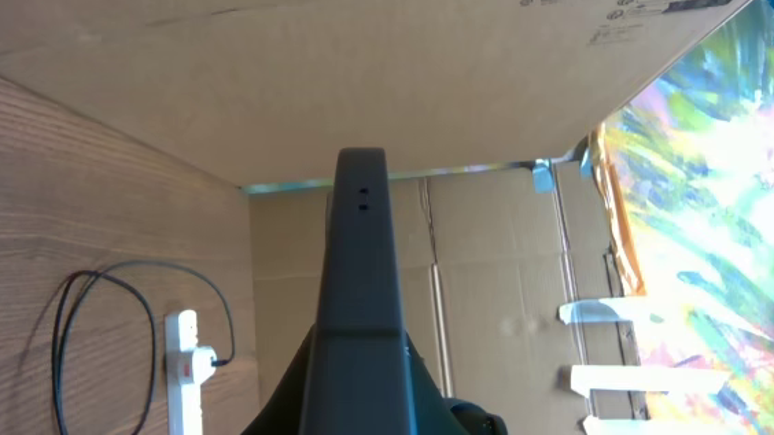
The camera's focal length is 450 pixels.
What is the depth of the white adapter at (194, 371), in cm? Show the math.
True span ≈ 6.7 cm
Opposite edges: (168, 373), (214, 371)
Span in pixels = sqrt((214 - 168)^2 + (373 - 371)^2) = 46 px
Distance = focal length * true span / span in pixels = 450 * 6.7 / 46 = 65.5 cm
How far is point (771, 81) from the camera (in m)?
1.06
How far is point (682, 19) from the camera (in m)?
0.47
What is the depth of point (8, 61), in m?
0.41
